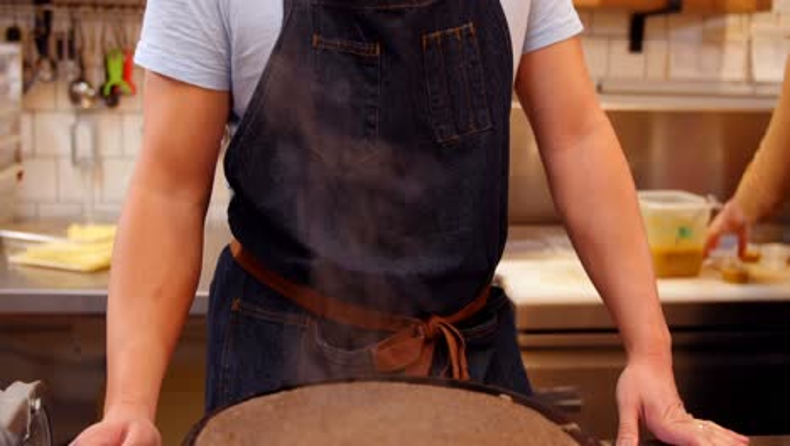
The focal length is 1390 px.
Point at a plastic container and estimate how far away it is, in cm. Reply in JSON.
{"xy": [676, 230], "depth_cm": 294.3}
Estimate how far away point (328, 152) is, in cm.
187.9
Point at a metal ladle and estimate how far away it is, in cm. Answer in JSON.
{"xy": [81, 83], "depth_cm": 330.9}
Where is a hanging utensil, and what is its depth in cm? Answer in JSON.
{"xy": [115, 66], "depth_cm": 329.7}
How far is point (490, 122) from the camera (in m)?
1.927
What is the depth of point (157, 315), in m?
1.789
